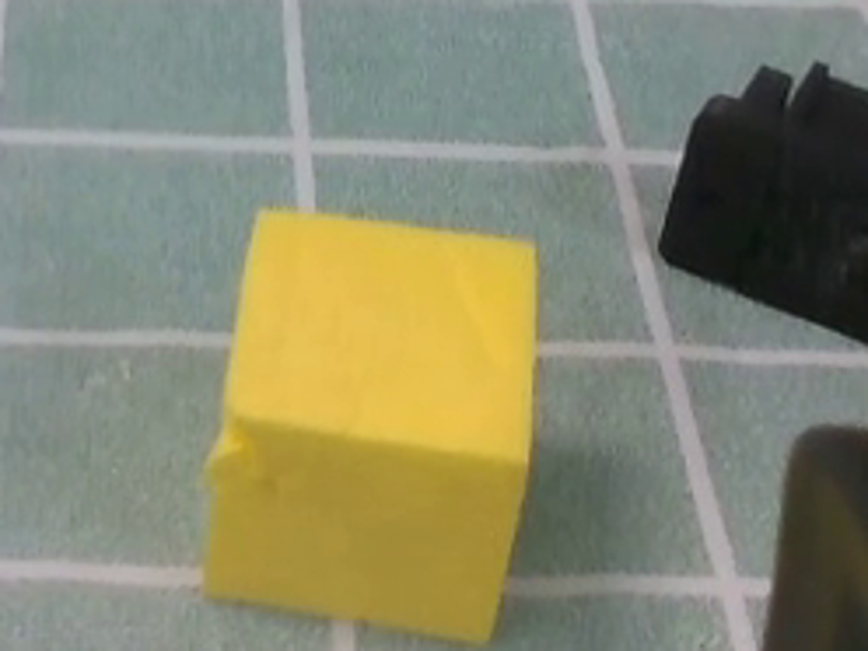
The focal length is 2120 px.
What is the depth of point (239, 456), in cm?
24.2
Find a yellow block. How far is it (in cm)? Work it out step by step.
Position in the image: (376, 425)
Endpoints: (341, 619), (413, 226)
Size in the image = √((413 − 341)² + (619 − 226)²) = 400 px
Physical size ≈ 4.8 cm
Distance from the camera = focal length × physical size ÷ size in the image = 2120 × 4.8 ÷ 400 = 25.4 cm
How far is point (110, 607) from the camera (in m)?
0.26
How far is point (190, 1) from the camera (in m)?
0.35
